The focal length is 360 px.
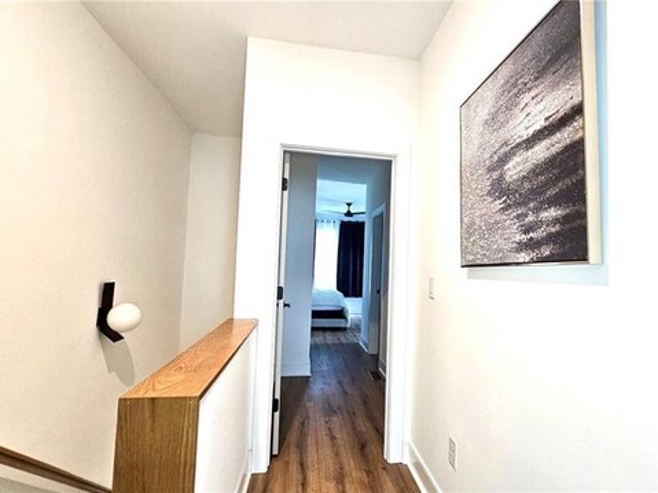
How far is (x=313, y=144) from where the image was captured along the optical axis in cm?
227

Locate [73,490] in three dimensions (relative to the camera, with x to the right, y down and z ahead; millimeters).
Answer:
(-1415, 1370, 2184)

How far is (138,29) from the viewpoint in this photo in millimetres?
2304

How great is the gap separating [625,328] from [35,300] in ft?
7.77

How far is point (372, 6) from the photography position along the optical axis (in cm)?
190

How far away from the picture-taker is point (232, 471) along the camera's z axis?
5.48 ft

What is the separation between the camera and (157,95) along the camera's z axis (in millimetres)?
3125

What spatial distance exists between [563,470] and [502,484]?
358 millimetres

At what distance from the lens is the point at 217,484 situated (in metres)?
1.37

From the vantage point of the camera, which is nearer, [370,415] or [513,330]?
[513,330]

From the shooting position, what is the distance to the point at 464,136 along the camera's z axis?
61.2 inches

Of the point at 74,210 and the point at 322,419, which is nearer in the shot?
the point at 74,210

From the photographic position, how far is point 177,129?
3642mm

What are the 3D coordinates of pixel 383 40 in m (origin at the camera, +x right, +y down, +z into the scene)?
(0.35, -1.26, 2.19)

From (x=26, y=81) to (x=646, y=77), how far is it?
92.8 inches

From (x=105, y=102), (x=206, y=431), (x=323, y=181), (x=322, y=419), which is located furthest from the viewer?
(x=323, y=181)

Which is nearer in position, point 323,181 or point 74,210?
point 74,210

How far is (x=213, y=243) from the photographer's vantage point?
4.02 metres

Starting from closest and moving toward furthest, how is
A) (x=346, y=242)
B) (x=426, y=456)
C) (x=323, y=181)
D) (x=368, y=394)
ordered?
(x=426, y=456), (x=368, y=394), (x=323, y=181), (x=346, y=242)

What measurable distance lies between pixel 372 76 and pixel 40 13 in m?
1.71

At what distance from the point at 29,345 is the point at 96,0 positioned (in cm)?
181

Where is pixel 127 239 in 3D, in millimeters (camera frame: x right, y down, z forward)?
(-1418, -50, 2736)

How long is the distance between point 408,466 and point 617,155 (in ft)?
6.96
